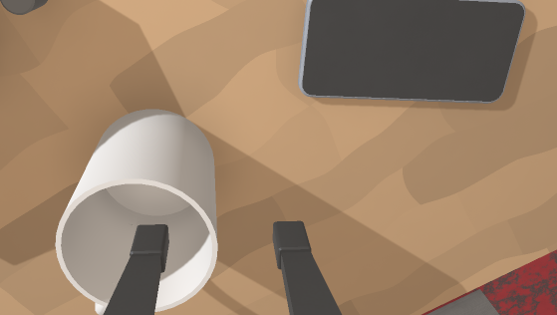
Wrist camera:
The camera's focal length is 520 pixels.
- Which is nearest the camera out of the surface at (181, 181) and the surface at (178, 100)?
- The surface at (181, 181)
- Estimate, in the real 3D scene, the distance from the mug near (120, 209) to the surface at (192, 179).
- 118 mm
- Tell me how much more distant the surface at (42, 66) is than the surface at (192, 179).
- 51 mm
